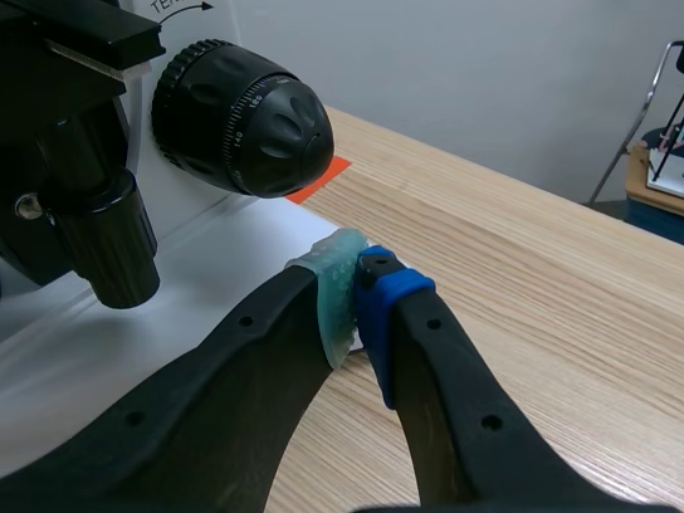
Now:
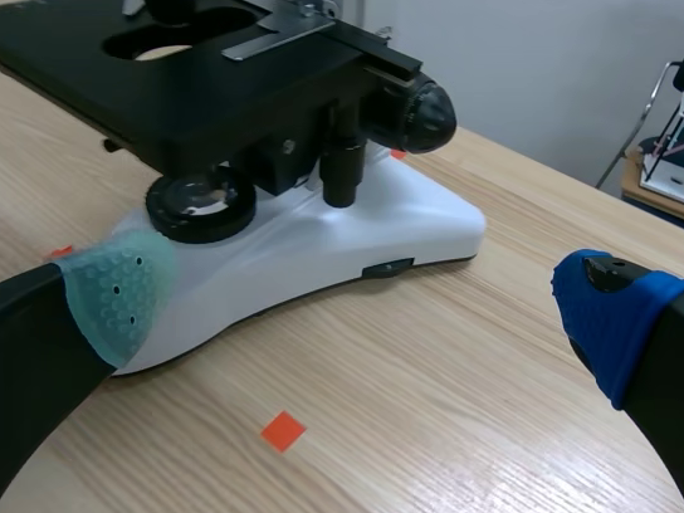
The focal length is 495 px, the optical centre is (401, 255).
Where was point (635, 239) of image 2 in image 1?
[649, 280]
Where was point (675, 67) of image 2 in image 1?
[678, 47]
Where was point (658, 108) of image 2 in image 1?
[661, 96]
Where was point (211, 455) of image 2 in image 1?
out of view
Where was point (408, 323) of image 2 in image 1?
[295, 463]
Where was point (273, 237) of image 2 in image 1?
[20, 362]
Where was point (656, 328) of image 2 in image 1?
on the gripper
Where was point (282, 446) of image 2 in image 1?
out of view
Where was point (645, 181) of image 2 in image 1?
[653, 181]
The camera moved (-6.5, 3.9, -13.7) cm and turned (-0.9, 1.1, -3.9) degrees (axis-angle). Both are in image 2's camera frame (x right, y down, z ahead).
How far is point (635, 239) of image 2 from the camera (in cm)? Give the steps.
In image 1: (649, 280)
Lens distortion: small
Corrected for the turn = (649, 280) rotated by (0.9, -1.1, 3.9) degrees = (635, 288)
Shift in y = 288 − 239 = 49 px
Pixels from centre = 288 − 255 = 33 px
Depth = (focal length × move down − pixels from centre × move ahead) / shift = (495 × 3.9 − 33 × (-13.7)) / 49 = (1930.5 − (-452.1)) / 49 = 2382.6 / 49 = 48.6 cm
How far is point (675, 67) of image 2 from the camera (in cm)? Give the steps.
In image 1: (678, 47)
Lens distortion: small
Corrected for the turn = (678, 47) rotated by (0.9, -1.1, 3.9) degrees = (681, 59)
Shift in y = 59 − 67 = -8 px, too small to triangulate
Depth by eye ≈ 111.7 cm
